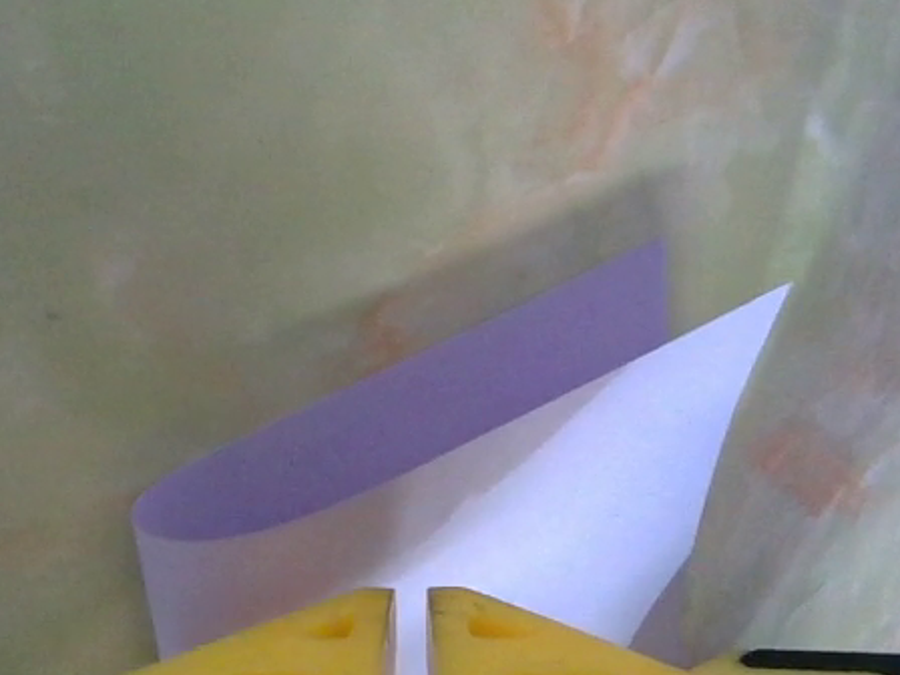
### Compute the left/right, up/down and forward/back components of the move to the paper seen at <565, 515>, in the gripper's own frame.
Shift 1.0 in right, 0.8 in down and 1.3 in forward.

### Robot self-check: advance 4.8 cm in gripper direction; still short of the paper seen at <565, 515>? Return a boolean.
false

